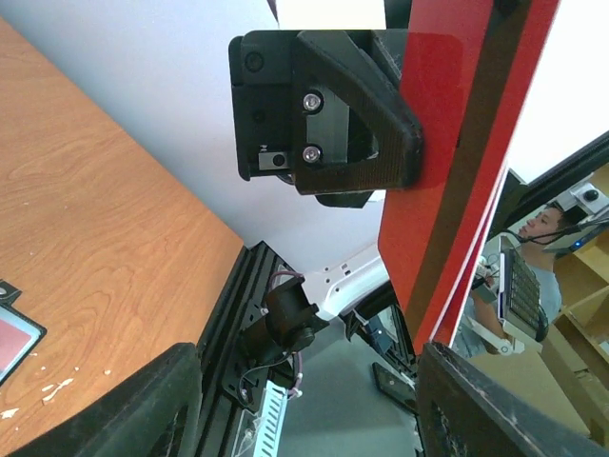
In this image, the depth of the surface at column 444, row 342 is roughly 96 mm.
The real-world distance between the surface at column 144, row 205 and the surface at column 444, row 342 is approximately 613 mm.
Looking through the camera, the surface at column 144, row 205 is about 625 mm away.
